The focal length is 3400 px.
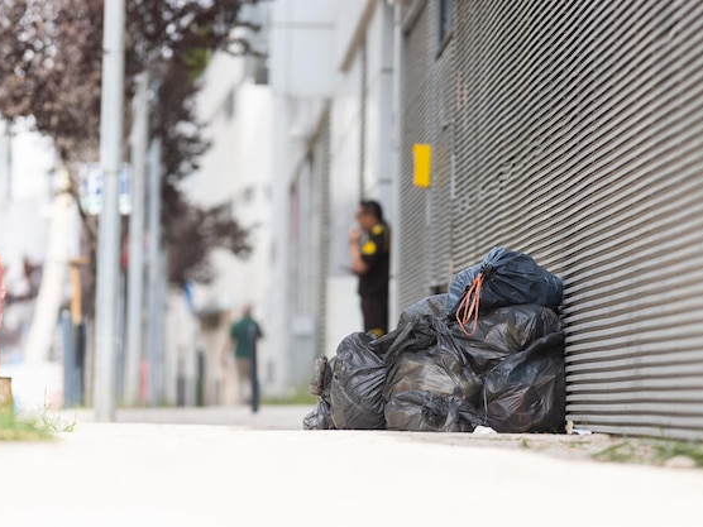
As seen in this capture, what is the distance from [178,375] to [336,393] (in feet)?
109

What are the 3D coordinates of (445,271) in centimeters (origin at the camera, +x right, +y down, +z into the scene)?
(81, 6, 2909)

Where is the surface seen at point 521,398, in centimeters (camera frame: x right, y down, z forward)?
(91, 72, 1812)

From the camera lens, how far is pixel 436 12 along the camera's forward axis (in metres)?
31.2

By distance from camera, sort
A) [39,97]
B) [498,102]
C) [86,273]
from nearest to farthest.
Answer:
[498,102] < [39,97] < [86,273]

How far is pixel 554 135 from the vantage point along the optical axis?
19780 mm

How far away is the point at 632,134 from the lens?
1585cm

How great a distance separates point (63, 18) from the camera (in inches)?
1641

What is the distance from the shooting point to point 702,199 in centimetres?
1359

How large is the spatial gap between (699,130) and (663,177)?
1.08m

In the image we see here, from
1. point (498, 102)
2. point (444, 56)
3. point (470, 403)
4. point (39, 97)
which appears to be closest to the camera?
point (470, 403)

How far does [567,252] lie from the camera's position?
19.0 m

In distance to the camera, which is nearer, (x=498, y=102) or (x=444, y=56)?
(x=498, y=102)

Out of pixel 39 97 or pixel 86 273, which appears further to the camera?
pixel 86 273

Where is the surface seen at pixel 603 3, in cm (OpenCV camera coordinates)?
(129, -133, 1742)

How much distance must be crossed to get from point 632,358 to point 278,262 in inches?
1812

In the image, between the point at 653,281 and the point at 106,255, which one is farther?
the point at 106,255

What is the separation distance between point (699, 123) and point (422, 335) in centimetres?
565

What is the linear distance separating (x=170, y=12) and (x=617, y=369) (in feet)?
91.4

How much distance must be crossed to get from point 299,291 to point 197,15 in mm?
24202

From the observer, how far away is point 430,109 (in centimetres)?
3159

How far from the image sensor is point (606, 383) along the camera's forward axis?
16.7 m

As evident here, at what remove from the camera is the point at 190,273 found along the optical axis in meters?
72.1
